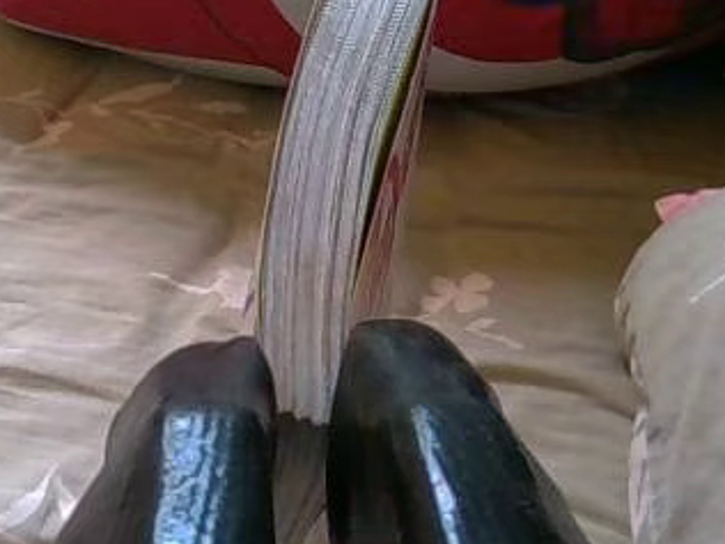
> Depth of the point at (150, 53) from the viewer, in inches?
about 27.0 inches
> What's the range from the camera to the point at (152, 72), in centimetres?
about 71.7 centimetres
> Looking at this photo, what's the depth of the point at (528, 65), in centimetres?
about 63.6 centimetres
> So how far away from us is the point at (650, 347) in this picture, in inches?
about 19.7 inches
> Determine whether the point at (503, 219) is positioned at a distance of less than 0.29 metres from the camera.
no
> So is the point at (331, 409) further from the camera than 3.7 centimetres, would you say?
yes
